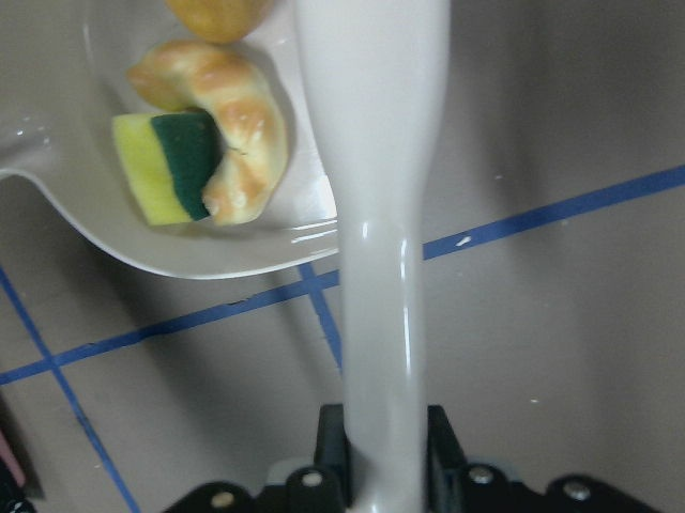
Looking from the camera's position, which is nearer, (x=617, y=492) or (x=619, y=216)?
(x=617, y=492)

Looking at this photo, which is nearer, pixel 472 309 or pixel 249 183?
pixel 249 183

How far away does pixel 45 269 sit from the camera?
14.38 inches

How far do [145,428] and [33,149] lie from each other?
233mm

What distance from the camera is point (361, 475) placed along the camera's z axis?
5.20 inches

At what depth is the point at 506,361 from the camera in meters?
0.30

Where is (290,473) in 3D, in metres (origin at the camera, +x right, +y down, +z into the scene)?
(-0.012, 0.050, 0.116)

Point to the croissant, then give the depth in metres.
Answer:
(230, 119), 0.258 metres

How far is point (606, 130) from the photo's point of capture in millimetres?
243

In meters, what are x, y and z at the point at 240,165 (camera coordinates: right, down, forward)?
(-0.056, -0.050, 0.267)

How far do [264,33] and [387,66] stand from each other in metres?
0.17

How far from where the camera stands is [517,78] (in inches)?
9.65

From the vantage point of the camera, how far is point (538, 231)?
0.27 m

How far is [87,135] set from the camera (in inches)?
11.47

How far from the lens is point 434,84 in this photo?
0.427 feet

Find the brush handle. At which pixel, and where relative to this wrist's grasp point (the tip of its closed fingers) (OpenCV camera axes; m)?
(375, 214), offset (-0.004, -0.069, -0.031)

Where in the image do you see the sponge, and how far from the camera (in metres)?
(172, 165), 0.261 metres

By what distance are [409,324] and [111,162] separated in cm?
24.4

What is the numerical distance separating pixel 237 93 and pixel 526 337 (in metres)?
0.21

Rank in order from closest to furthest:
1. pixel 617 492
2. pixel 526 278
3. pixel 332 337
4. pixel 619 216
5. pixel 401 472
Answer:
pixel 617 492, pixel 401 472, pixel 619 216, pixel 526 278, pixel 332 337
